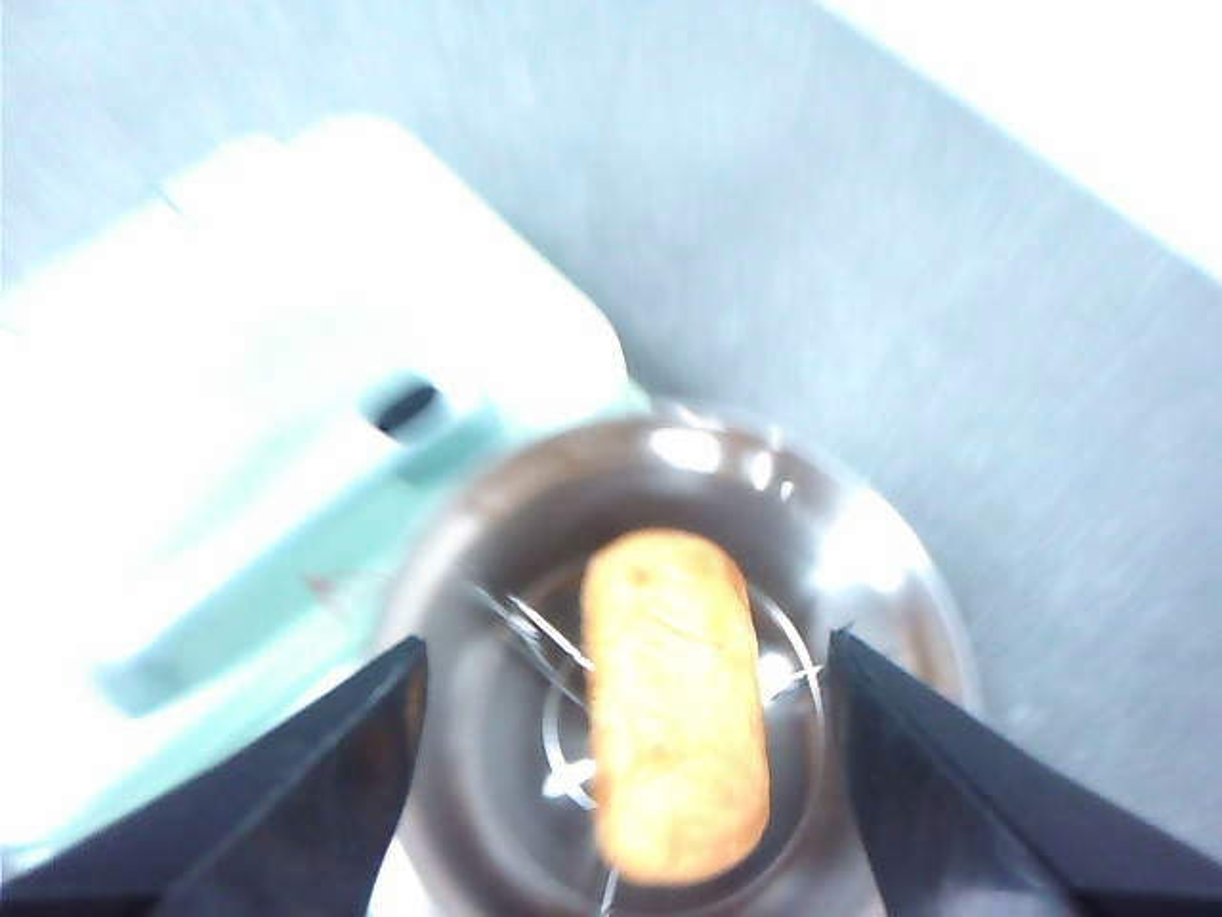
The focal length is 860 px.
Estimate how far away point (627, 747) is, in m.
0.220
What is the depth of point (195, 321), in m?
0.312
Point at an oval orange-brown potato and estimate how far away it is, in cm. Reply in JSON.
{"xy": [669, 705], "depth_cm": 22.3}
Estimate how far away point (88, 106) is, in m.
0.466
